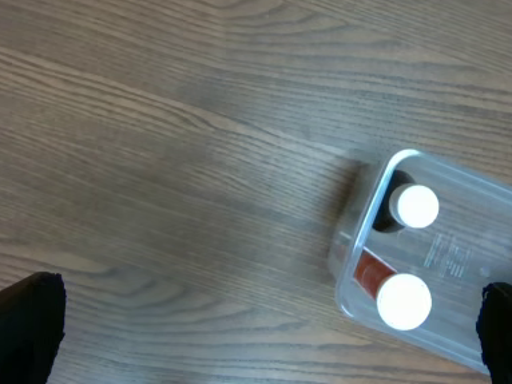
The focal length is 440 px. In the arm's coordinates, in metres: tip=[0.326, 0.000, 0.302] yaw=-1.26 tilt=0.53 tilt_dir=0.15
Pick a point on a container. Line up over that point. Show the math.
Container: pixel (463, 252)
Spot straight below the gripper: (238, 201)
Error right in the picture ≈ 0.216 m
Error up in the picture ≈ -0.047 m
Picture right, in the arm's axes = (cos(yaw), sin(yaw)) = (cos(-1.26), sin(-1.26)) = (0.306, -0.952)
Picture up, in the arm's axes = (-sin(yaw), cos(yaw)) = (0.952, 0.306)
Move = error right × picture right + error up × picture up = 0.216 × (0.306, -0.952) + (-0.047) × (0.952, 0.306) = (0.021, -0.220) m
Target = tip + move = (0.326, 0.000) + (0.021, -0.220) = (0.347, -0.220) m
Distance to move = √(0.021² + (-0.220)²) = 0.221 m
Lined up to begin with (within 0.02 m)? 0.221 ≥ 0.02, so no
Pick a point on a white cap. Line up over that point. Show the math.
White cap: pixel (404, 297)
Spot straight below the gripper: (238, 201)
Error right in the picture ≈ 0.100 m
Error up in the picture ≈ -0.049 m
Picture right, in the arm's axes = (cos(yaw), sin(yaw)) = (cos(-1.26), sin(-1.26)) = (0.306, -0.952)
Picture up, in the arm's axes = (-sin(yaw), cos(yaw)) = (0.952, 0.306)
Move = error right × picture right + error up × picture up = 0.100 × (0.306, -0.952) + (-0.049) × (0.952, 0.306) = (-0.016, -0.110) m
Target = tip + move = (0.326, 0.000) + (-0.016, -0.110) = (0.310, -0.110) m
Distance to move = √((-0.016)² + (-0.110)²) = 0.111 m
Lined up to begin with (within 0.02 m)? 0.111 ≥ 0.02, so no
